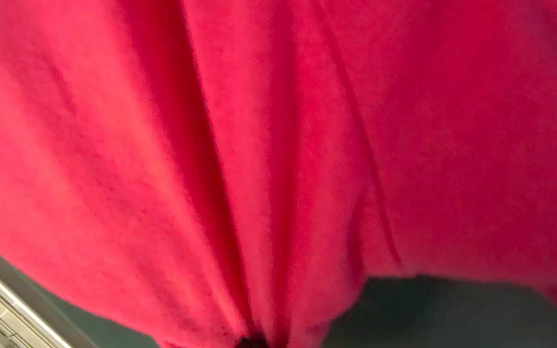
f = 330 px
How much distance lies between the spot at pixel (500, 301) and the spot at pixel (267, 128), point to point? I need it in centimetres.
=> 5.5 cm
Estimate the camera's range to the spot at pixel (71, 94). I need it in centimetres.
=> 6.5 cm
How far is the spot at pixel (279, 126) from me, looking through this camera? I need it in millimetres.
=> 64 mm
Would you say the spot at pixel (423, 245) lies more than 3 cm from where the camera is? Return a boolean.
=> true
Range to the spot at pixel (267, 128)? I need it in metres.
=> 0.064 m
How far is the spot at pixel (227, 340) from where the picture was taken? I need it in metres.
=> 0.098 m
